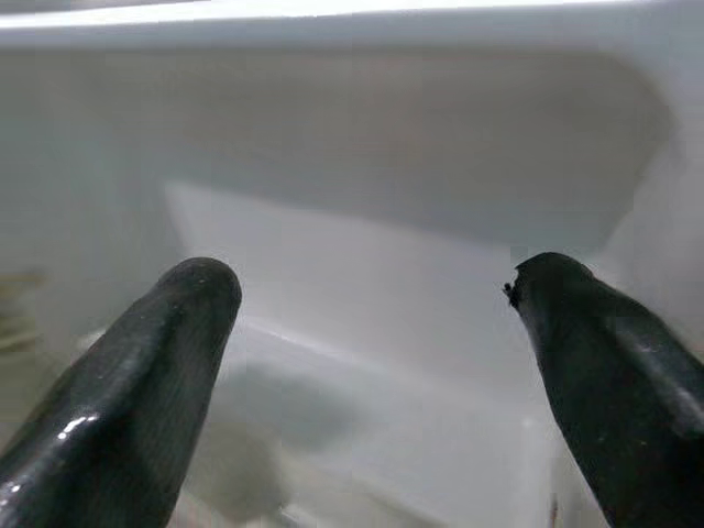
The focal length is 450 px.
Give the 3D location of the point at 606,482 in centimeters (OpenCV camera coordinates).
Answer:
(4.0, 3.4, 6.8)

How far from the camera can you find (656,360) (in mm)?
61

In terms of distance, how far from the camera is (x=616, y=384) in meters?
0.066

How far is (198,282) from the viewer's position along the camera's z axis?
8.4 centimetres

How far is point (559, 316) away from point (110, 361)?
7.5 cm

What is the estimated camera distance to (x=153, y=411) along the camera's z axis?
6.1 cm

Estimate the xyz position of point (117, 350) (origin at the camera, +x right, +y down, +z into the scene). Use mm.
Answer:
(-33, 13, 62)

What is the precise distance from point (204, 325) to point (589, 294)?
0.068 m

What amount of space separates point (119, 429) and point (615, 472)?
7.2 centimetres

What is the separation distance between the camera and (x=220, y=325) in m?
0.088

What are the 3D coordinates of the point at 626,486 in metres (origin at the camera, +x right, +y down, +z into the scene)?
(0.041, 0.033, 0.064)

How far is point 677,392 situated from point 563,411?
2.5 centimetres

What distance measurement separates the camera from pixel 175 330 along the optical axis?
68 millimetres

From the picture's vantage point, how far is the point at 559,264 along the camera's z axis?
0.090 m

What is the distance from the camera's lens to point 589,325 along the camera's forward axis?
7.2 cm

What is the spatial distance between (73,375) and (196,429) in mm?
24

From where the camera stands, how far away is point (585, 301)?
0.075m
